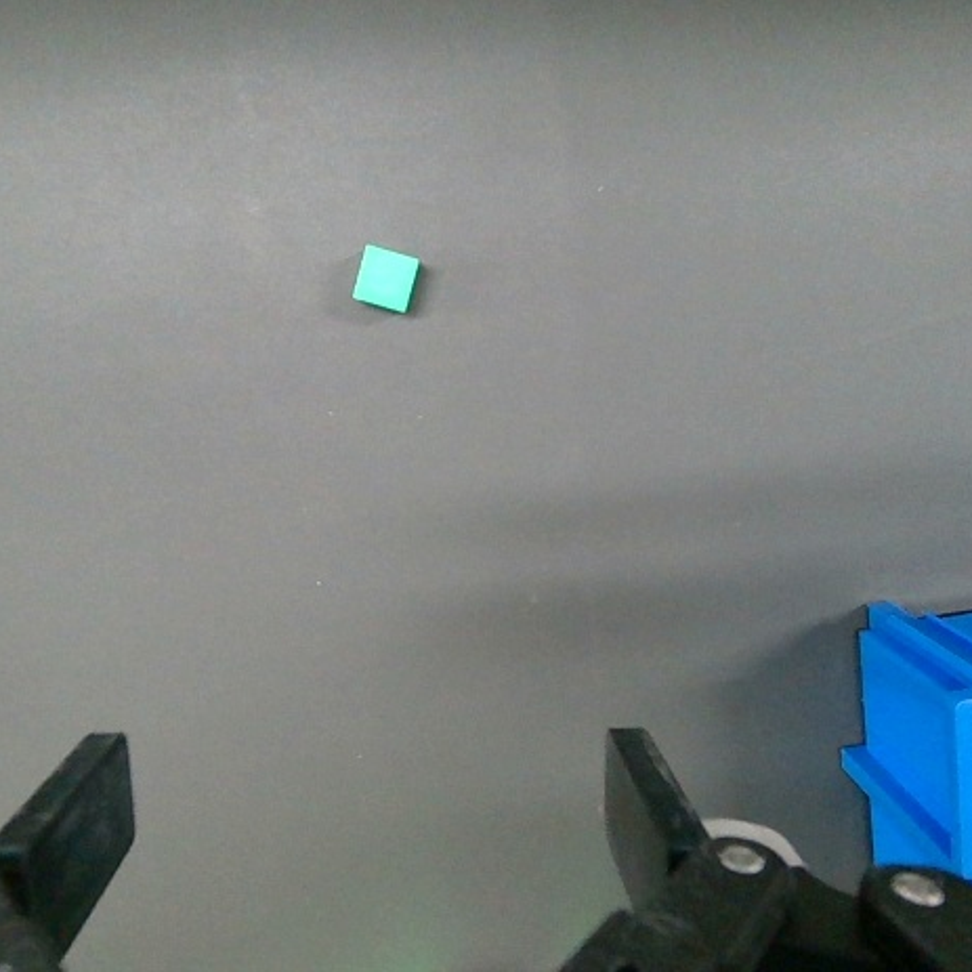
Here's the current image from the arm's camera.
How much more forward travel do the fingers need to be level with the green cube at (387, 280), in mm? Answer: Something like 392 millimetres.
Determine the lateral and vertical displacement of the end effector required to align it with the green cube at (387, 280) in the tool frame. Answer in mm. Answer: Go 14 millimetres left and 159 millimetres up.
